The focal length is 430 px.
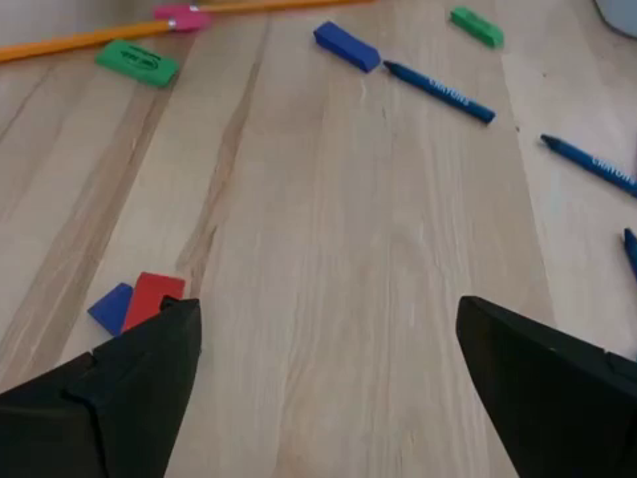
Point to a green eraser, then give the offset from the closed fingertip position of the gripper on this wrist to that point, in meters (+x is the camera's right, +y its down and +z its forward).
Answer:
(137, 60), offset (-0.113, -0.128, 0.143)

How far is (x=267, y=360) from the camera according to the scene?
186mm

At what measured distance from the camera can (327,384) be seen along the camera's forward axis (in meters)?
0.188

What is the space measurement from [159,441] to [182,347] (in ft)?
0.061

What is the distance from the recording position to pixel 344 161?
259 mm

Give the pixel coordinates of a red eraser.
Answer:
(155,298)

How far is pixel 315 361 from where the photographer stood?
0.192 m

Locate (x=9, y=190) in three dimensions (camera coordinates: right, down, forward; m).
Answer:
(-0.149, -0.023, 0.195)

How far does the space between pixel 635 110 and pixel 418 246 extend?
264mm

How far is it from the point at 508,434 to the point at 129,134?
0.731 feet

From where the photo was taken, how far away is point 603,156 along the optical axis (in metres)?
0.325

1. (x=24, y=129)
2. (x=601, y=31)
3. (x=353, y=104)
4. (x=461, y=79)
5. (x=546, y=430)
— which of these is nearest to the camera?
(x=546, y=430)

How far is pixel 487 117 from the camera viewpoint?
0.307 meters

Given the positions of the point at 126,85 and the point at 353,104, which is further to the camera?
the point at 353,104

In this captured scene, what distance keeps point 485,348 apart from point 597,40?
0.444 metres

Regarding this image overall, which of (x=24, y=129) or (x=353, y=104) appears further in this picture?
(x=353, y=104)

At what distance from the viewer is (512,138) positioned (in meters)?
0.310

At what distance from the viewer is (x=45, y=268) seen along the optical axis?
181 mm

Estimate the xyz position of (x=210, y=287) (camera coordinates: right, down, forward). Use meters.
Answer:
(-0.051, 0.023, 0.197)
